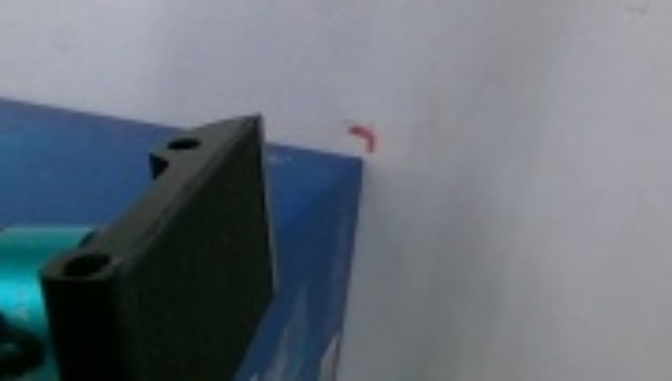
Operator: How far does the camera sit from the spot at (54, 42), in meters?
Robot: approximately 0.299 m
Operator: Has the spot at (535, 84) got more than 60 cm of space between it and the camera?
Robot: no
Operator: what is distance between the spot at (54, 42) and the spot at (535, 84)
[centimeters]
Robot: approximately 16.7 cm
